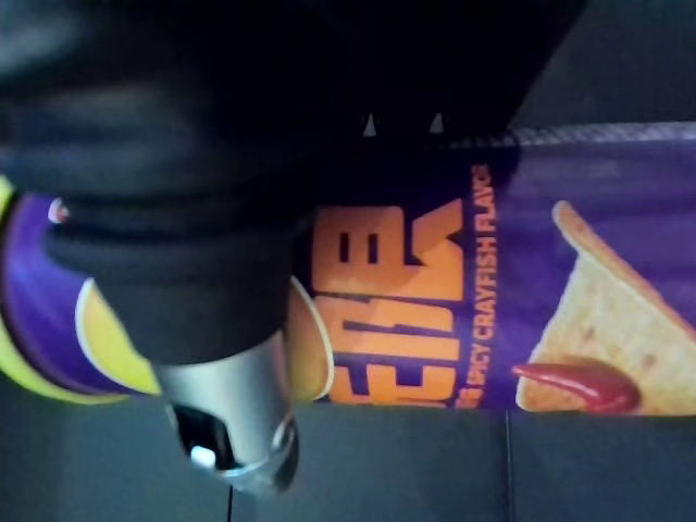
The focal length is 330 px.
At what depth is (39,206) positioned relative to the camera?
3.11 inches

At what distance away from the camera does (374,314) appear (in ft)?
0.241

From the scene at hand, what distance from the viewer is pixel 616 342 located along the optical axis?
7.3 centimetres

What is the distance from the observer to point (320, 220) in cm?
7.3

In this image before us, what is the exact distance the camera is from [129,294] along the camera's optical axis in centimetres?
5.3

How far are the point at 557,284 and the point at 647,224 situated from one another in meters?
0.022

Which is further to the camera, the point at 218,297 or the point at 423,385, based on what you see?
the point at 423,385

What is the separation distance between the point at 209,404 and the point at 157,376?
12 millimetres

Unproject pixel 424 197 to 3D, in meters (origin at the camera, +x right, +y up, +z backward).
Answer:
(0.019, 0.017, -0.073)

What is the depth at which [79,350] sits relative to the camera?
8.4cm

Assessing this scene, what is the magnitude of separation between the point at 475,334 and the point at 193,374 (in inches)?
2.33

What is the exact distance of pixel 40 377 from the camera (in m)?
0.088

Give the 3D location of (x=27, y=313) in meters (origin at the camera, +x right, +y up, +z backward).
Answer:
(-0.077, -0.010, -0.081)

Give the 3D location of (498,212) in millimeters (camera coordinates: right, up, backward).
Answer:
(35, 13, -73)

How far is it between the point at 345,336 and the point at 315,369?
0.012 metres

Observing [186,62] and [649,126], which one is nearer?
[186,62]

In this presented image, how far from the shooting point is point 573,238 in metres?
0.071

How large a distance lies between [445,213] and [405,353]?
3.3cm

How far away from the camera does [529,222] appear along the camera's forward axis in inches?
2.84

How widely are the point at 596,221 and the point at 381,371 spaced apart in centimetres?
5.7

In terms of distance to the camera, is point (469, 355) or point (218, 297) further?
point (469, 355)
